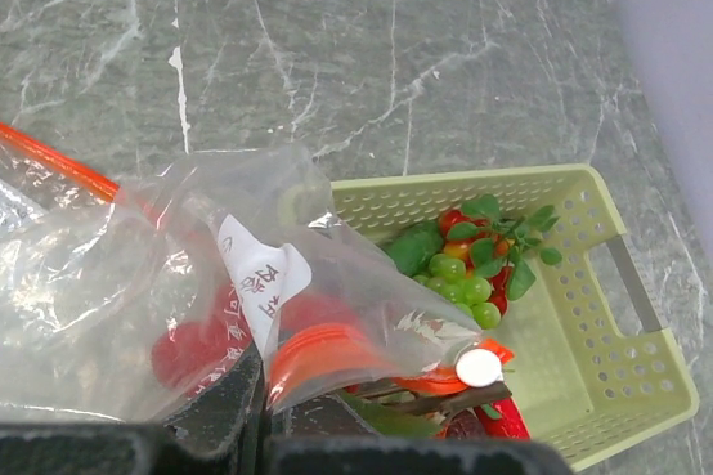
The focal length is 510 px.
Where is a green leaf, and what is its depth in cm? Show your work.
Location: (523, 278)
Edges: (514, 300), (528, 265)
Size in pixels = sqrt((528 - 514)**2 + (300 - 265)**2) = 38 px
True size ~ 2.7 cm
Depth = focal length * true size / size in pixels = 510 * 2.7 / 38 = 36.2 cm
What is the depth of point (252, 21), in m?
0.439
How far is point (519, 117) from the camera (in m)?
0.535
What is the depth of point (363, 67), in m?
0.470
